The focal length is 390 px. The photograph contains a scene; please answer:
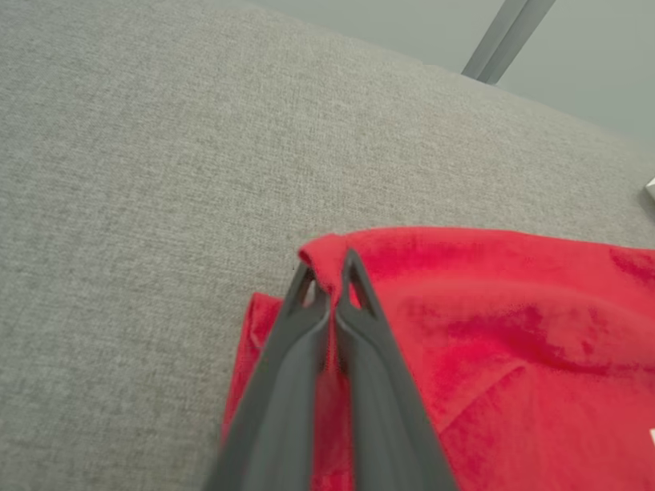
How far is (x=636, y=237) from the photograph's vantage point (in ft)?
0.688

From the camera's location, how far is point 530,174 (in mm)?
216

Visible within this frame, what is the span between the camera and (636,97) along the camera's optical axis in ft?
2.018

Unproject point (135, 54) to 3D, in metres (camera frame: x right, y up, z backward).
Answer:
(-0.087, 0.087, -0.173)

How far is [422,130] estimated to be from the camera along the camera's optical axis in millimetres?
209

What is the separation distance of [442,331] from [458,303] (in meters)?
0.012

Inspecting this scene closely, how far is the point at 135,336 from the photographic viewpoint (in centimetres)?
10.3

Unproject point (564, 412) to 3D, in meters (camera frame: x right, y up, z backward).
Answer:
(0.078, -0.055, -0.129)

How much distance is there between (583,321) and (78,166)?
187mm

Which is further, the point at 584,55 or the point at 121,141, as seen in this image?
the point at 584,55

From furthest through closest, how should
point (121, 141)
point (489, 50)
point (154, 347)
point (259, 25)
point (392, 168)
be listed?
point (489, 50) → point (259, 25) → point (392, 168) → point (121, 141) → point (154, 347)

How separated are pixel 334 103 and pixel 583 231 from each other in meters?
0.141

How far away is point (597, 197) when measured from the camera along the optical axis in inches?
8.79

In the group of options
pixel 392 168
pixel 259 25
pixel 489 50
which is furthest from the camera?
pixel 489 50

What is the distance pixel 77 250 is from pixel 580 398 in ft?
0.552

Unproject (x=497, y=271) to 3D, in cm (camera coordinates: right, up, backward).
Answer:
(6.7, -1.0, -15.4)

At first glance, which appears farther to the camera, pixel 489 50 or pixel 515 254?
pixel 489 50

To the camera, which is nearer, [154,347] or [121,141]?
[154,347]

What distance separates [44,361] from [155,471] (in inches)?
1.49

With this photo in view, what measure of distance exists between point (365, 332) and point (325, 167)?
0.330ft

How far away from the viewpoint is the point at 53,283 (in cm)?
10.4

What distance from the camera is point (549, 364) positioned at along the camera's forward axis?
13.9 cm

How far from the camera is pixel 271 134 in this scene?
169mm
